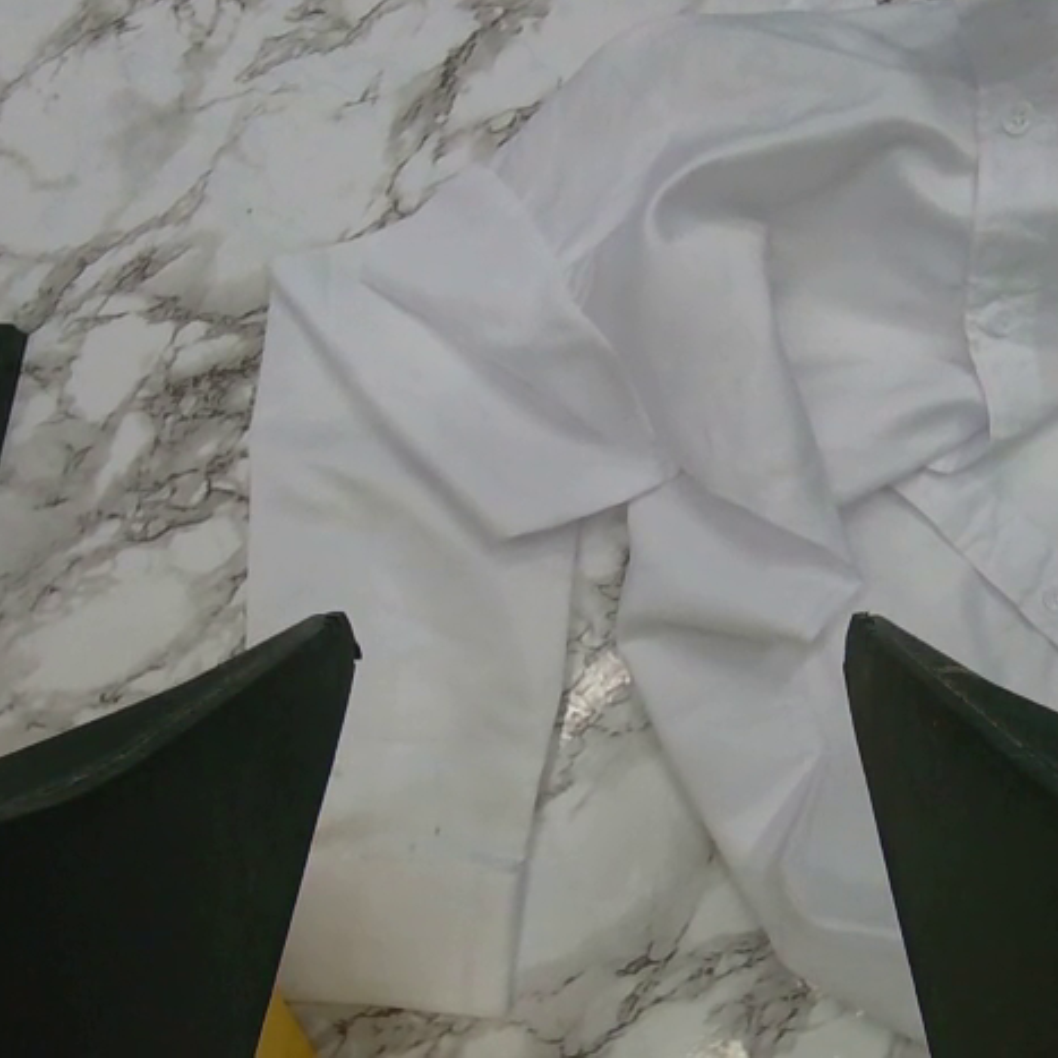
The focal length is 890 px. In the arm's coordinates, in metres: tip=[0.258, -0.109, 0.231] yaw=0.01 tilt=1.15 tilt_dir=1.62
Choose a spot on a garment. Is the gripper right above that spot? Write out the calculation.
Garment: pixel (929, 316)
Where the gripper would land: (658, 716)
Gap right in the image: about 0.113 m
Gap up in the image: about 0.157 m
Image right, in the arm's axes = (cos(yaw), sin(yaw)) = (cos(0.01), sin(0.01)) = (1.000, 0.010)
Image up, in the arm's axes = (-sin(yaw), cos(yaw)) = (-0.010, 1.000)
Move = gap right * image right + gap up * image up = 0.113 * (1.000, 0.010) + 0.157 * (-0.010, 1.000) = (0.111, 0.158) m
New position = tip + move = (0.258, -0.109) + (0.111, 0.158) = (0.369, 0.049) m
Length of the move = sqrt(0.111^2 + 0.158^2) = 0.193 m
Lined up (within 0.02 m)? 0.193 >= 0.02, so no
